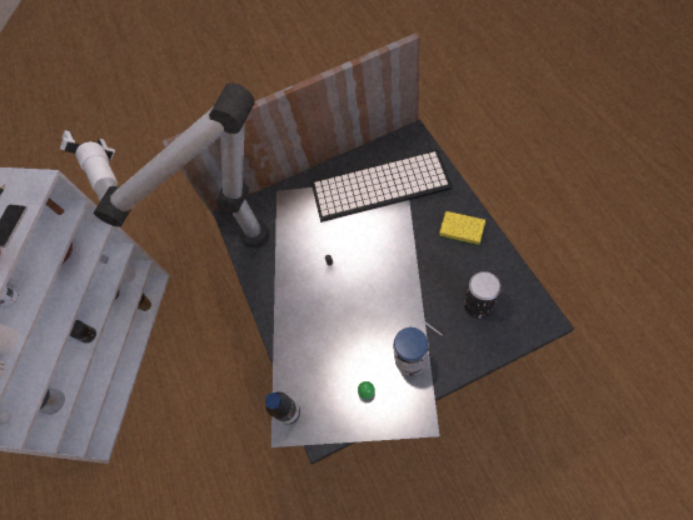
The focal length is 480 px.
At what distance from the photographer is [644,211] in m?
2.207

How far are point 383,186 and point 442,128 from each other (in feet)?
4.707

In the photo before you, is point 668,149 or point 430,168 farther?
point 668,149

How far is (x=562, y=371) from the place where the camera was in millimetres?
1942

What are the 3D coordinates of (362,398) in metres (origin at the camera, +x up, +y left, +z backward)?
(-0.297, -0.034, -1.040)

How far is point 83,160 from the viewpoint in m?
1.014

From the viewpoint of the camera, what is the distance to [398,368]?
41.70 inches

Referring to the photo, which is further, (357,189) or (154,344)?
(154,344)

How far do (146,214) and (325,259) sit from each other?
5.553 feet

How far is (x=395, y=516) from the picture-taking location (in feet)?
5.862

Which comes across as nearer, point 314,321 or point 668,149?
point 314,321

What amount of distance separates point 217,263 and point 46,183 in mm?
888

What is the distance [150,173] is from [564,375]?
1.737 meters

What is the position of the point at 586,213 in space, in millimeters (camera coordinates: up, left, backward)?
(219, -1115, -2239)

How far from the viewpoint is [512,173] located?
2383 millimetres

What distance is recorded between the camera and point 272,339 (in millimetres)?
1150

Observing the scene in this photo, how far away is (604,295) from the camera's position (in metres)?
2.058
